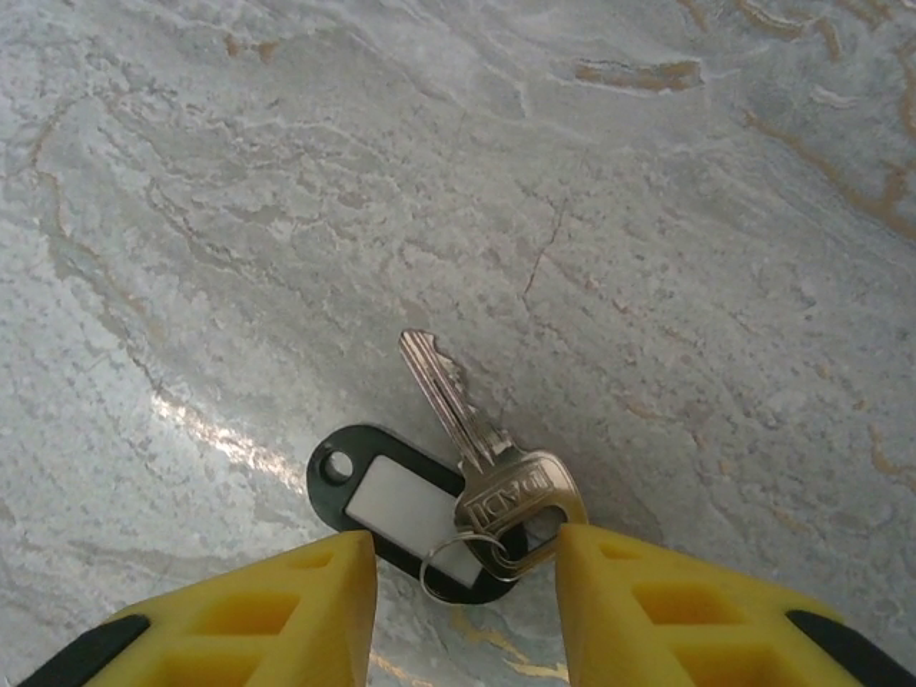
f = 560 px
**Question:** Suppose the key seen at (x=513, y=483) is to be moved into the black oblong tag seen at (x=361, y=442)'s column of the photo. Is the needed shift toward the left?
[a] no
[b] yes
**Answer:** b

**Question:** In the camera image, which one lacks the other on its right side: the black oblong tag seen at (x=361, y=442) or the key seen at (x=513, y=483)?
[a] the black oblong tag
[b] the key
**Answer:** b

